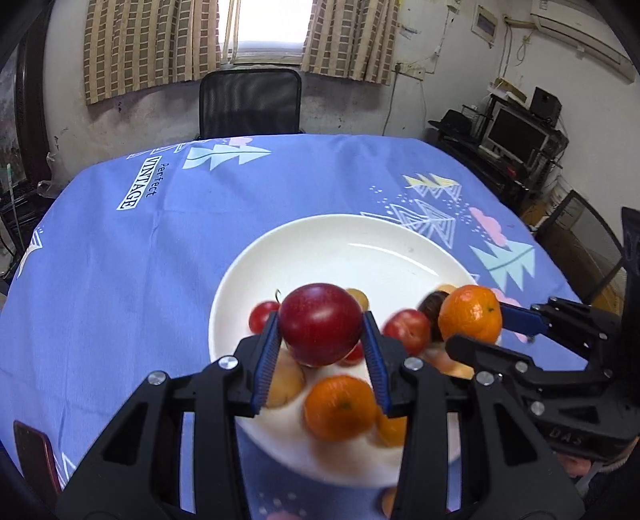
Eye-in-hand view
Question: What's the minimum gripper opening that fits around the dark red apple?
1) 2.9 inches
2) 1.4 inches
3) 1.0 inches
4) 2.0 inches
Answer: 2

Question: Need the closer of the white plate and the dark red apple to the camera.
1) the dark red apple
2) the white plate
Answer: 1

Question: What's the camera depth reading for the blue cloth?
1) 15.7 inches
2) 8.3 inches
Answer: 2

